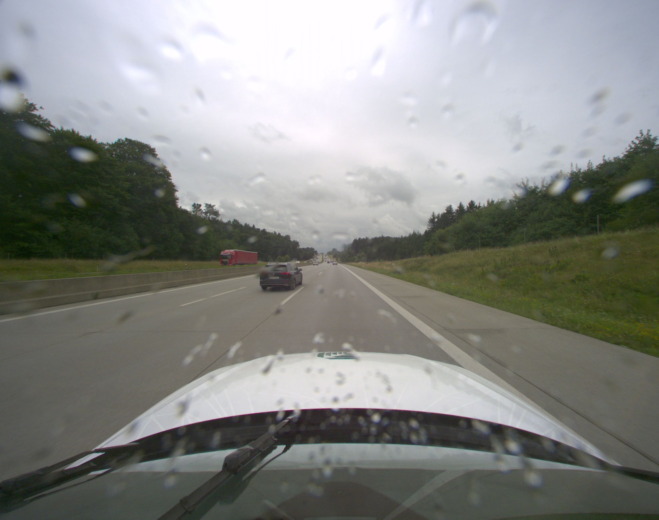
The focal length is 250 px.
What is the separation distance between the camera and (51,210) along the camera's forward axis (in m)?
38.9

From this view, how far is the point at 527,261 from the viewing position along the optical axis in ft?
47.7

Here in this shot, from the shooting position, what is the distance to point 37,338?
5.11 meters

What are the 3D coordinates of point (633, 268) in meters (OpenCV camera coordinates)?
(11.52, 0.38, 9.50)

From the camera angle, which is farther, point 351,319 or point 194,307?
point 194,307

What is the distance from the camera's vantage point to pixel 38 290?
8.67 m

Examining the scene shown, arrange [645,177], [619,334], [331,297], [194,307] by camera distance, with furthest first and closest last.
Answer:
[645,177]
[331,297]
[194,307]
[619,334]

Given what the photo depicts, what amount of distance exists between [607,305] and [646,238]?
713 cm

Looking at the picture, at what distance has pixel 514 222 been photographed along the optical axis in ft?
112

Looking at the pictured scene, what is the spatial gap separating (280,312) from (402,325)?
346cm

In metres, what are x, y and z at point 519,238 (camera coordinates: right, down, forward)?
(22.45, -2.38, 29.81)

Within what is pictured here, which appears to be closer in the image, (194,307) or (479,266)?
(194,307)

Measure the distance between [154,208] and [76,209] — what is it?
18025mm

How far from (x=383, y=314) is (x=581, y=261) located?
1186cm

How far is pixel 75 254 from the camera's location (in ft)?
135

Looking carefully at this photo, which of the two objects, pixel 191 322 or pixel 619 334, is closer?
pixel 619 334

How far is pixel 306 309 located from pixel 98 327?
5055 mm

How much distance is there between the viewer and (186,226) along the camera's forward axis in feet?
217

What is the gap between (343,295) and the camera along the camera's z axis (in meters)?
10.4

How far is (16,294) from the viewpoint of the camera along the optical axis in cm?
809

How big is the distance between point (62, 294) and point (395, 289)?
13.8m

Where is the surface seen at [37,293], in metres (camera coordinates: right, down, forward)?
(-10.39, 1.21, 8.65)

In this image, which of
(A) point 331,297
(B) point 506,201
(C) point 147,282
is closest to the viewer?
(A) point 331,297
